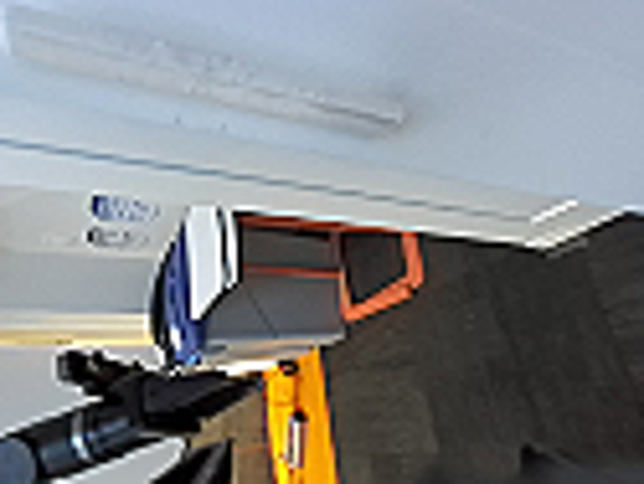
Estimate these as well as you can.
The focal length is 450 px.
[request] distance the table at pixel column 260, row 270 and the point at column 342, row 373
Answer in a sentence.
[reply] In the real scene, the table at pixel column 260, row 270 and the point at column 342, row 373 are separated by 0.58 m, point to point.
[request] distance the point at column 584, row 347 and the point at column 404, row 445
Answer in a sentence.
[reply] In the real scene, the point at column 584, row 347 and the point at column 404, row 445 are separated by 0.75 m, point to point.
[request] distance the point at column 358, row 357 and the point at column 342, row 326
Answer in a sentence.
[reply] In the real scene, the point at column 358, row 357 and the point at column 342, row 326 are separated by 0.15 m, point to point.
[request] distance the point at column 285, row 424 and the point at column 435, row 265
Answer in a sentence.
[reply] In the real scene, the point at column 285, row 424 and the point at column 435, row 265 are separated by 1.37 m, point to point.
